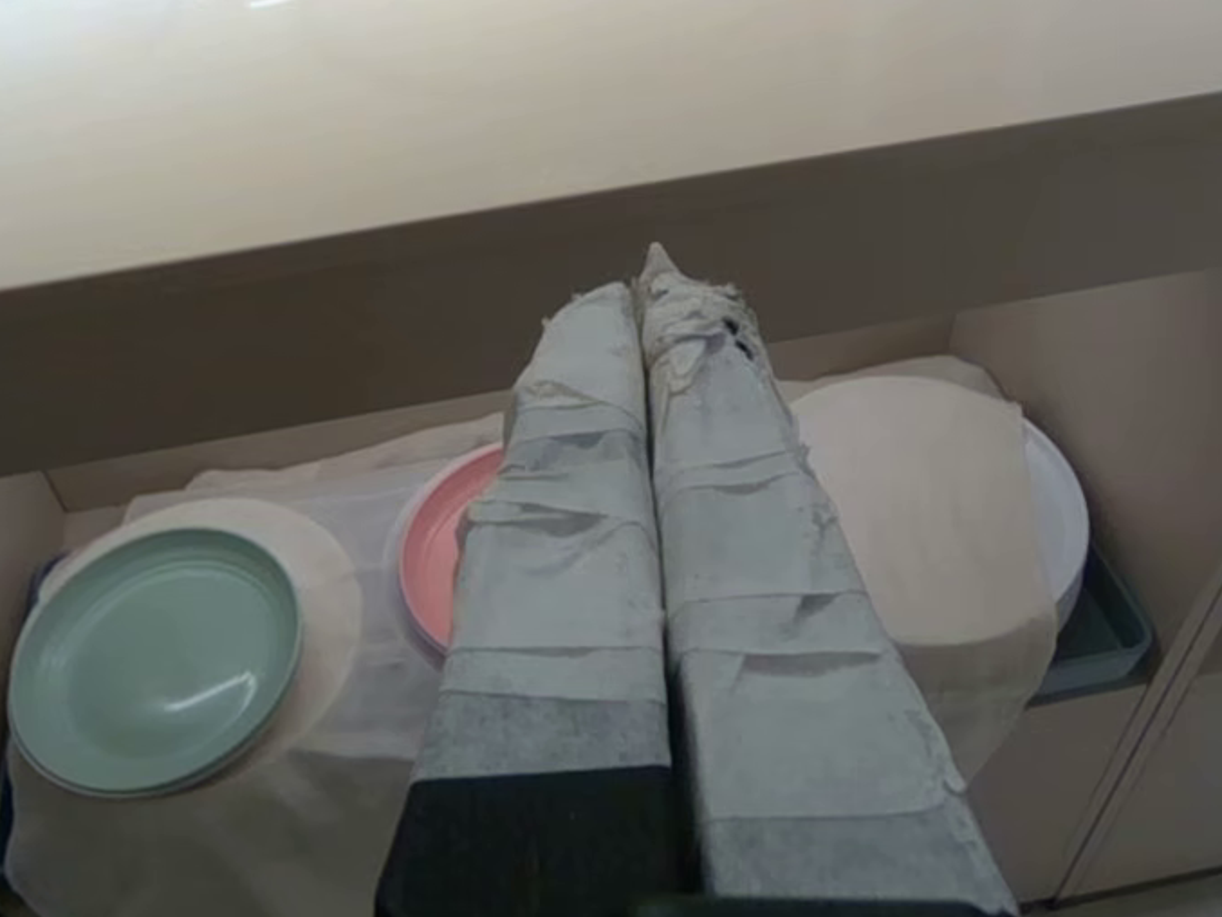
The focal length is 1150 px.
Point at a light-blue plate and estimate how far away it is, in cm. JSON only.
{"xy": [157, 645], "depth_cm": 77.3}
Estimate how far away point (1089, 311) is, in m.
0.798
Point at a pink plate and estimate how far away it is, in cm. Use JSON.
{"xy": [432, 518], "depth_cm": 82.4}
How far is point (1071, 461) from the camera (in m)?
0.851
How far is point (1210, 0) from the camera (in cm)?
48.8
